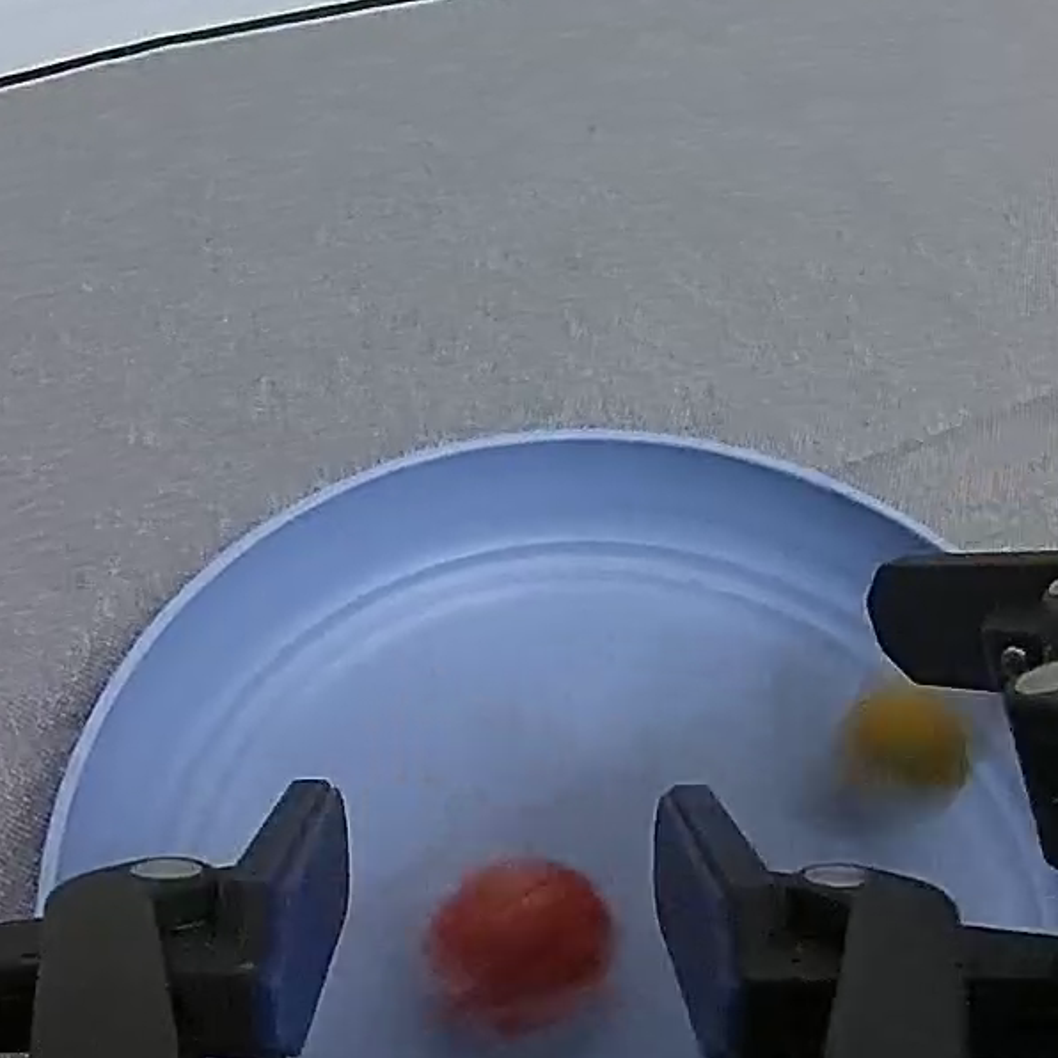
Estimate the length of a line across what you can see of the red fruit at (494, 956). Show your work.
Real span ≈ 3.0 cm
Opposite edges: (435, 987), (603, 902)
Apparent span = √((603 - 435)² + (987 - 902)²) = 188 px
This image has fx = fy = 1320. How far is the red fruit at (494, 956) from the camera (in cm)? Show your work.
Distance = focal length × real span / apparent span = 1320 × 3.0 / 188 = 21.1 cm
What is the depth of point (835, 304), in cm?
33.3
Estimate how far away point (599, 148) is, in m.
0.359
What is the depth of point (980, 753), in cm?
24.8
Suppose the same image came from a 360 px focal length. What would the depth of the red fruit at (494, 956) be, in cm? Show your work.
Distance = focal length × real span / apparent span = 360 × 3.0 / 188 = 5.7 cm
